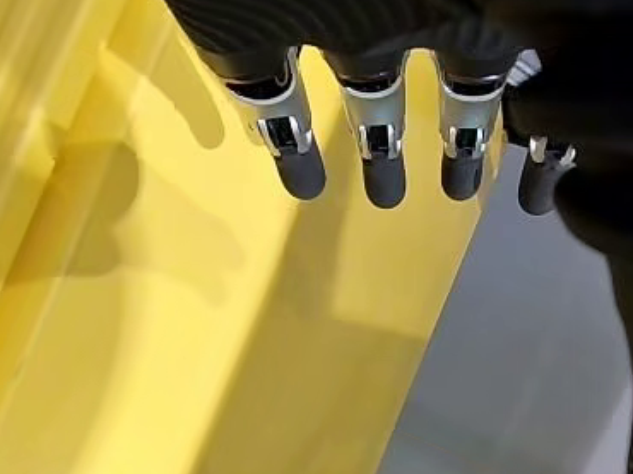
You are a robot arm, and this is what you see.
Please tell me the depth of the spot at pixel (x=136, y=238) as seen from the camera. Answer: Roughly 184 mm from the viewpoint.
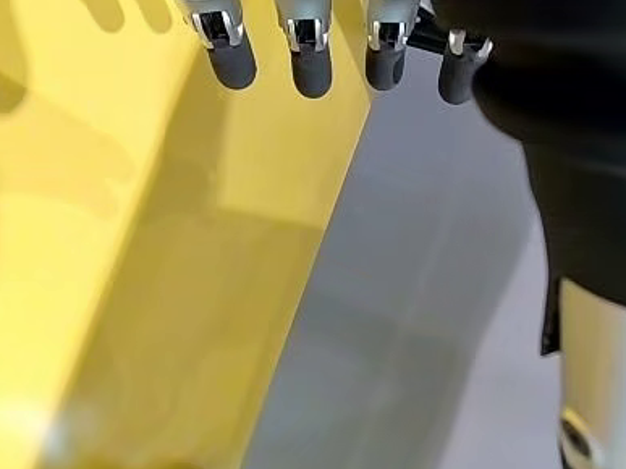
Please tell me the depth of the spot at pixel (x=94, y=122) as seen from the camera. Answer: Roughly 196 mm from the viewpoint.
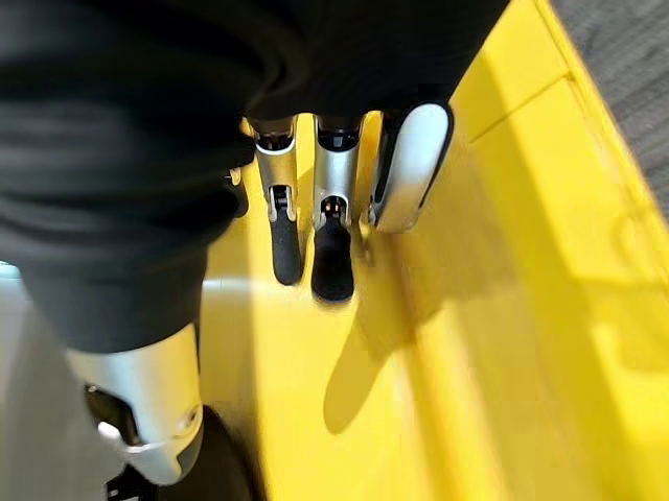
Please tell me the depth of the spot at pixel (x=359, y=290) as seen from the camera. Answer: Roughly 160 mm from the viewpoint.
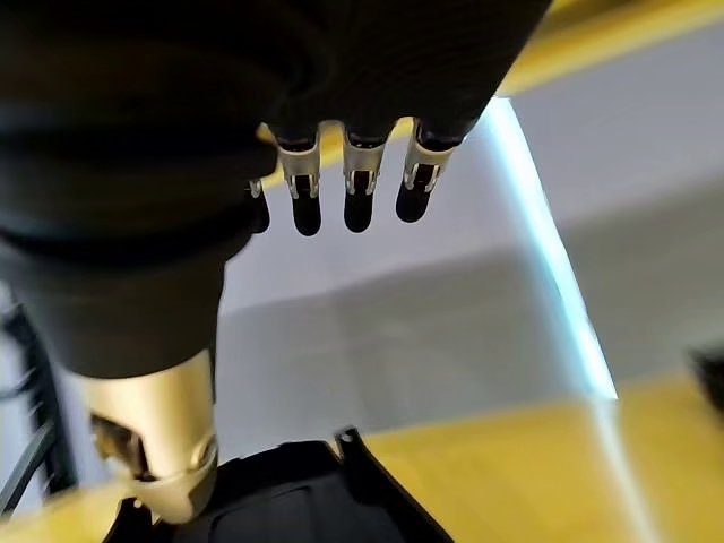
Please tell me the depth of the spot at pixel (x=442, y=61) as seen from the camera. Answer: Roughly 69 mm from the viewpoint.
